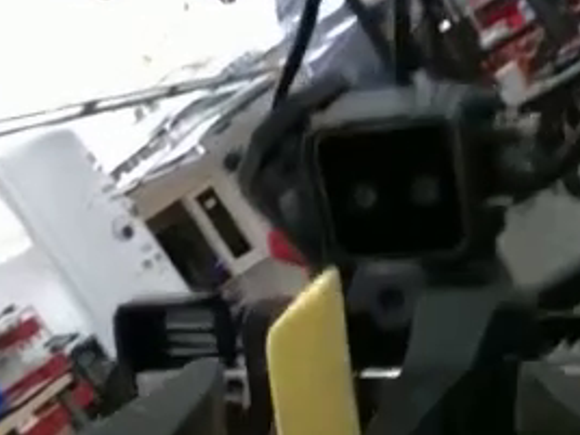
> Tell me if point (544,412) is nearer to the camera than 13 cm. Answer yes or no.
yes
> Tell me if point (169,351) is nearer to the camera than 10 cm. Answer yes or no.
no
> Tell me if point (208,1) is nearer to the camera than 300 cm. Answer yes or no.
no
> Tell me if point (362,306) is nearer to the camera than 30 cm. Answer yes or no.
yes
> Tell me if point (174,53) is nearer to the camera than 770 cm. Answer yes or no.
yes
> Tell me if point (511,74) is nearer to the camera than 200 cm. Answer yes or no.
no
